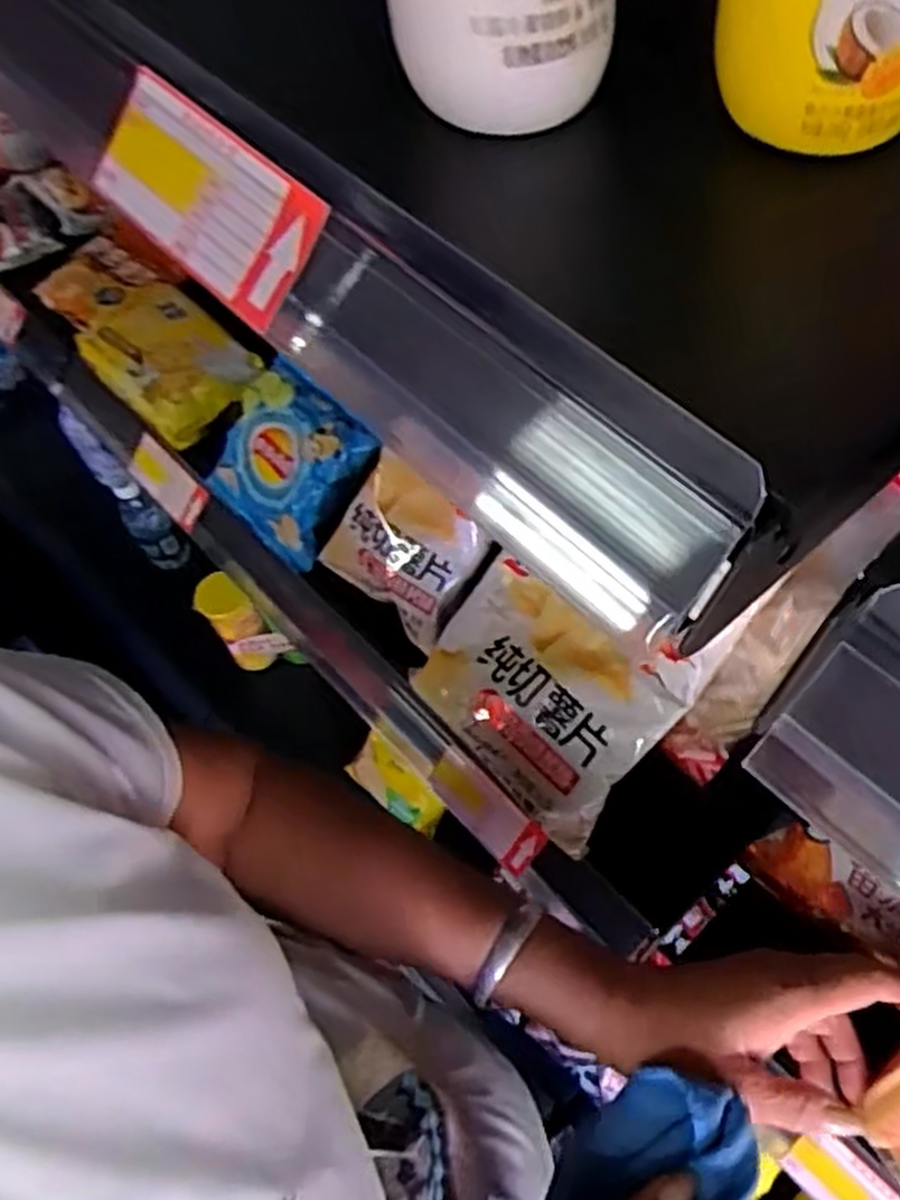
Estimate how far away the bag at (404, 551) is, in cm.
61.1
